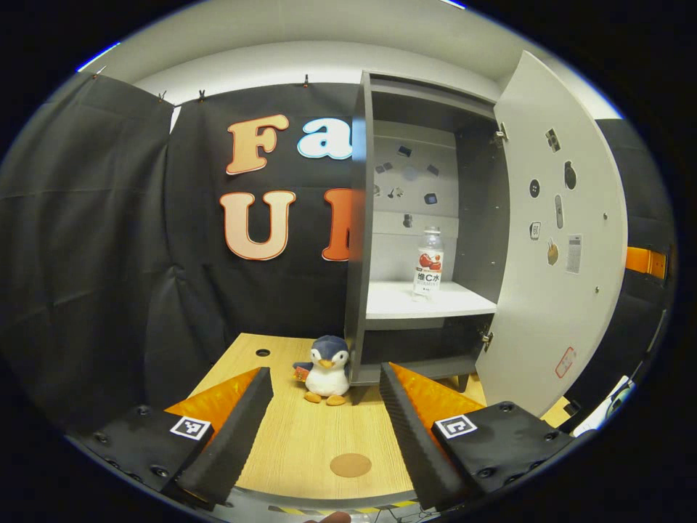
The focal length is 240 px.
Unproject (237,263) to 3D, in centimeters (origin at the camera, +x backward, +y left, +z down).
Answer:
(-90.6, 46.9, 0.8)

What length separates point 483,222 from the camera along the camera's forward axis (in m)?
0.591

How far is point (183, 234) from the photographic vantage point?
0.825 m

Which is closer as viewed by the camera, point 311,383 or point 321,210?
point 311,383

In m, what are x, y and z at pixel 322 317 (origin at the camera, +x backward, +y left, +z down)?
(-0.947, 0.106, 0.266)

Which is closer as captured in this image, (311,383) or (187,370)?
(311,383)

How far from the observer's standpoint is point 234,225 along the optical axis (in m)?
0.871

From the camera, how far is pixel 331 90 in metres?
0.804

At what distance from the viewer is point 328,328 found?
3.145 ft

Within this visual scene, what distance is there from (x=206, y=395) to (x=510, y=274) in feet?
1.946

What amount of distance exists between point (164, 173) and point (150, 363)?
3.204 ft

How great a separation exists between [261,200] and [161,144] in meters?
0.634

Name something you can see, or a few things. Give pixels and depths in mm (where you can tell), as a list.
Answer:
- cabinet door [550,240]
- coaster [351,465]
- bottle [428,263]: 517 mm
- shelf [398,299]: 557 mm

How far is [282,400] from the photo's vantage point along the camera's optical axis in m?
0.533

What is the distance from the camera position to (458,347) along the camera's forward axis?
2.069ft

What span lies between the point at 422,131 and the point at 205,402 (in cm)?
91.5

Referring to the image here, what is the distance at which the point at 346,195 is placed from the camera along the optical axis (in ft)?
2.814

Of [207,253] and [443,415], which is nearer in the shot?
[443,415]
